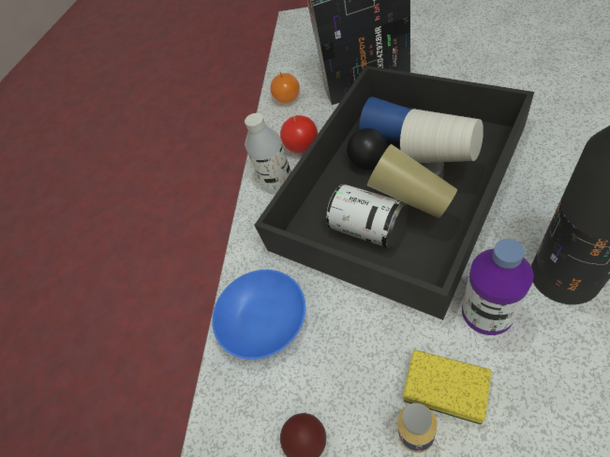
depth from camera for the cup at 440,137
Approx. 63.0 cm.
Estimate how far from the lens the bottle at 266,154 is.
Approx. 71.1 cm.
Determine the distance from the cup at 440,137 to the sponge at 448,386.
Approx. 34.5 cm.
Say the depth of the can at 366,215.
Approx. 63.4 cm.
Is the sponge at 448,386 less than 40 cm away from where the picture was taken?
No.
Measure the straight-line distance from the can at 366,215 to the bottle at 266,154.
Approx. 20.1 cm.
